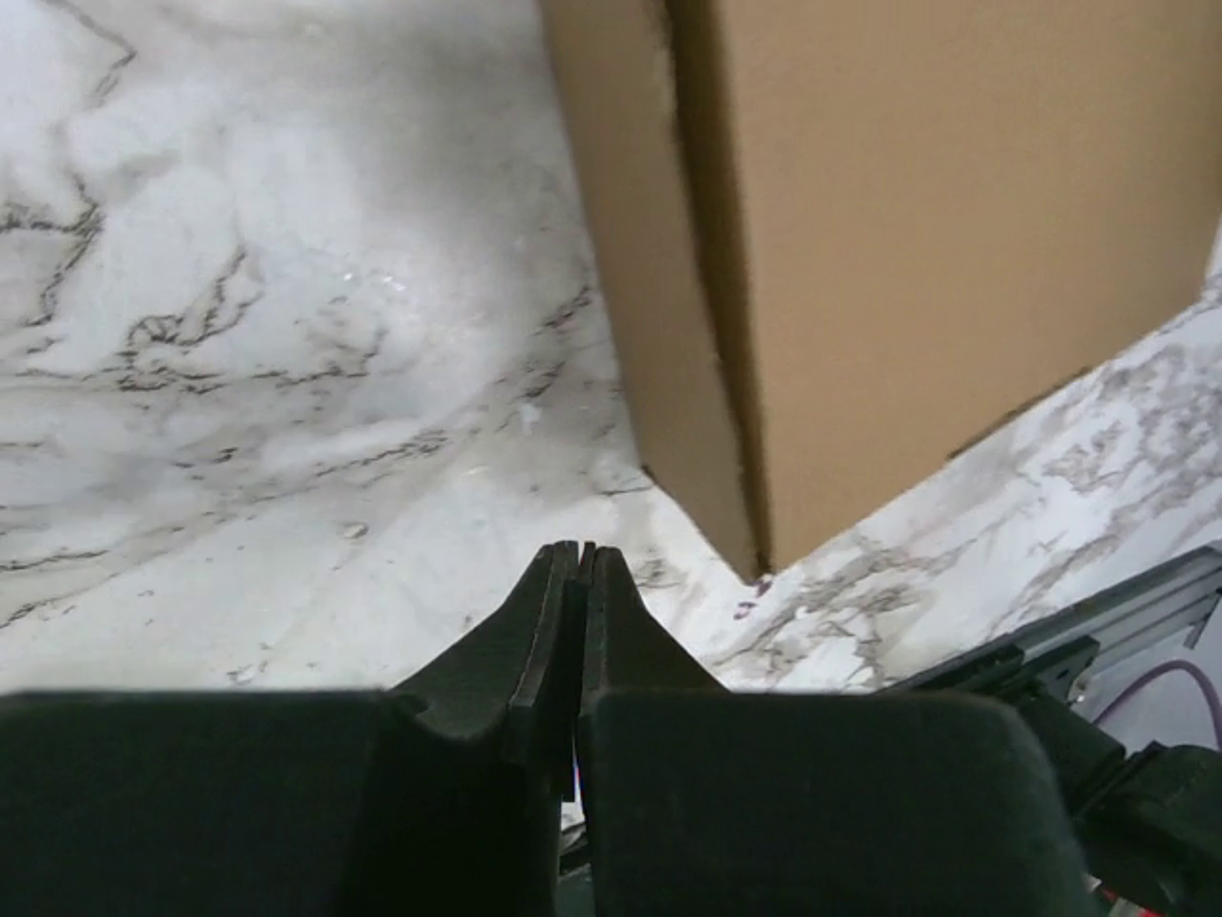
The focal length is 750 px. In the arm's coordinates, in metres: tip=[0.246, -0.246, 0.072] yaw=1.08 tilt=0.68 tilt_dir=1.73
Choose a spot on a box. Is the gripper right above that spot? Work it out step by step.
Box: at (881, 218)
Going straight down, the gripper lands at: (468, 453)
Error right in the image ≈ 0.061 m
Error up in the image ≈ 0.062 m
Image right, in the arm's axes = (cos(yaw), sin(yaw)) = (cos(1.08), sin(1.08)) = (0.471, 0.882)
Image up, in the arm's axes = (-sin(yaw), cos(yaw)) = (-0.882, 0.471)
Move = error right × image right + error up × image up = 0.061 × (0.471, 0.882) + 0.062 × (-0.882, 0.471) = (-0.026, 0.083) m
New position = tip + move = (0.246, -0.246) + (-0.026, 0.083) = (0.220, -0.163) m
Distance to move = √((-0.026)² + 0.083²) = 0.087 m
Lined up (within 0.02 m)? 0.087 ≥ 0.02, so no
